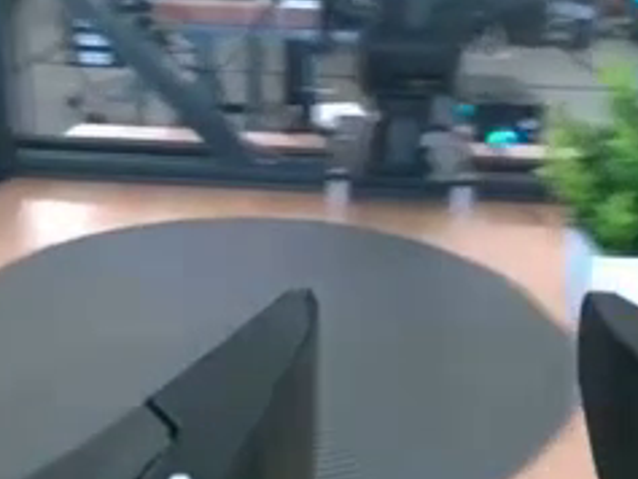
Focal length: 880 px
depth to point [208, 450] (cm)	7.0
point [504, 308]/point [36, 122] closer to camera	point [504, 308]
line length point [324, 157] to point [208, 450] (cm)	72.6
camera range to point [324, 157] (cm)	79.0
point [558, 326] camera distance (cm)	53.5
